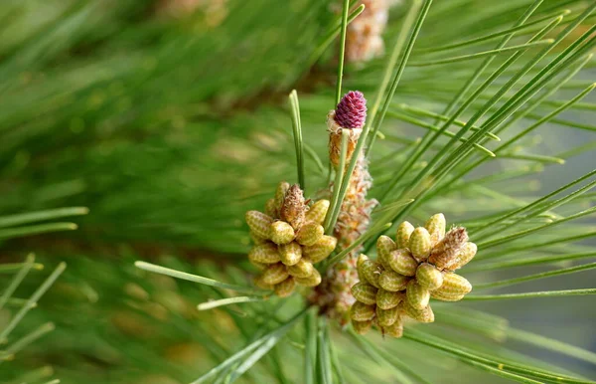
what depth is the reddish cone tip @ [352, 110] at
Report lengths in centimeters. Somewhere near 25.4 centimeters.
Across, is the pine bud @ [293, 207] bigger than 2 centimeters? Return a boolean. False
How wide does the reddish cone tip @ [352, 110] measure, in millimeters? Close to 9 millimeters.
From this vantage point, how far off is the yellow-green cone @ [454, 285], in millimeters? Close to 263 millimeters.
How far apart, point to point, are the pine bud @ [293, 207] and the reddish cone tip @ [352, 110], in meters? Somewhere around 0.036 meters.
